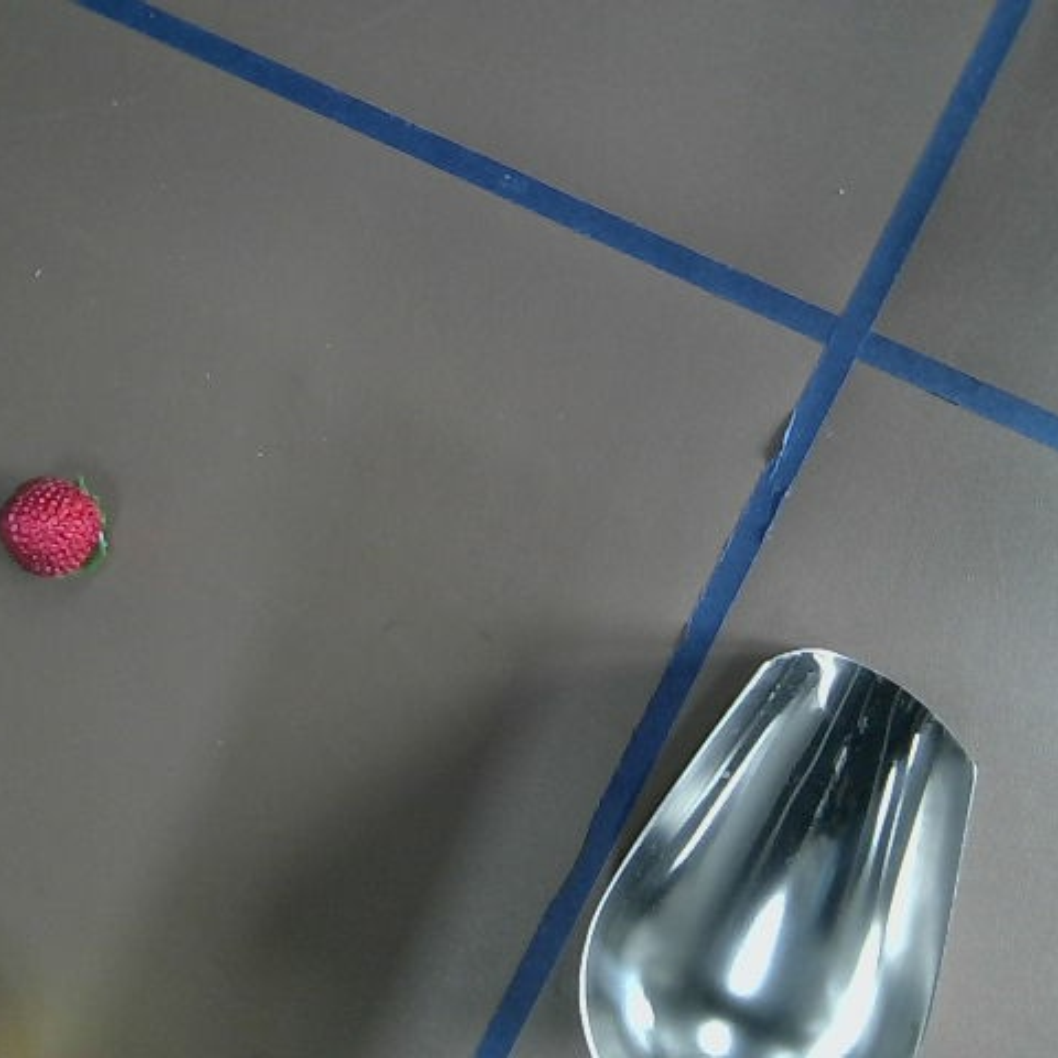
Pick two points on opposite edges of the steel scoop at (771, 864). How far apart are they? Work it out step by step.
Real size ≈ 9.6 cm
Edges: (636, 840), (952, 898)
Size in pixels = √((952 − 636)² + (898 − 840)²) = 321 px
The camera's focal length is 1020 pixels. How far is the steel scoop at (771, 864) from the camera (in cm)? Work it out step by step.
Depth = focal length × real size ÷ size in pixels = 1020 × 9.6 ÷ 321 = 30.5 cm
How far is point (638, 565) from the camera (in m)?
0.328
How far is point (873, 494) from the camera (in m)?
0.321
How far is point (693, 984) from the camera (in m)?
0.299
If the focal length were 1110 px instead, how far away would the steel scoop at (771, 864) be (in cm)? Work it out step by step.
Depth = focal length × real size ÷ size in pixels = 1110 × 9.6 ÷ 321 = 33.2 cm
